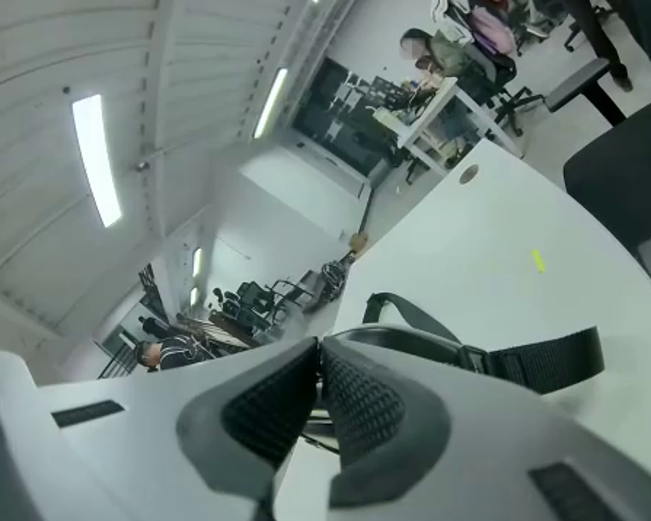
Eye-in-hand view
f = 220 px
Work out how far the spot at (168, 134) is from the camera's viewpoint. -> Somewhere near 193.9 centimeters.
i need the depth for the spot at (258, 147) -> 365.6 centimeters from the camera.
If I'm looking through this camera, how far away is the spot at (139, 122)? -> I'd say 145.3 centimeters.
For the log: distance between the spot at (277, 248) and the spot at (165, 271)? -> 225.5 centimeters or so.
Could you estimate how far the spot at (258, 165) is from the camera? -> The depth is 342.8 centimeters.
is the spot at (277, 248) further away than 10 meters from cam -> no
